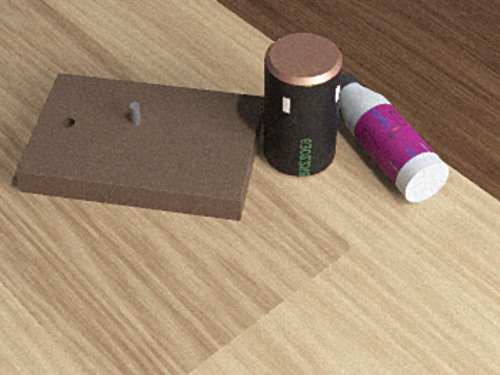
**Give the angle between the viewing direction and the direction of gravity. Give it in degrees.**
Roughly 42 degrees.

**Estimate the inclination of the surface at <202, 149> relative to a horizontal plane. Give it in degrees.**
Roughly 0 degrees.

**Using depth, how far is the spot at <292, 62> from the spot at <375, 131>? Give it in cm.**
Roughly 11.3 centimeters.

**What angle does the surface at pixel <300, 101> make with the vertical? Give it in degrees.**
Roughly 0 degrees.

